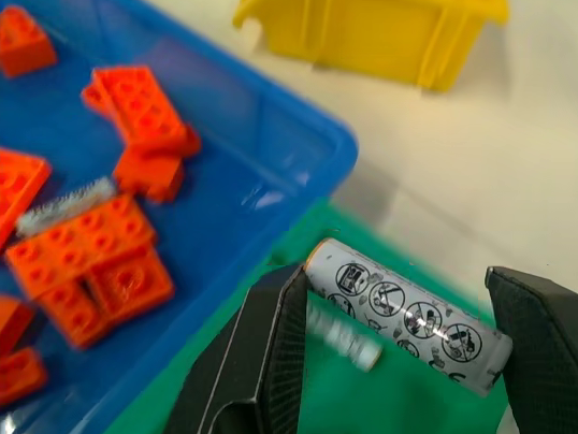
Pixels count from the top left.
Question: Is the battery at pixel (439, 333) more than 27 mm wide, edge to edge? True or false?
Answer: false

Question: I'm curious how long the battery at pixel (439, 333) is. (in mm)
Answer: around 47 mm

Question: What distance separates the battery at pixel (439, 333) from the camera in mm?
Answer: around 87 mm

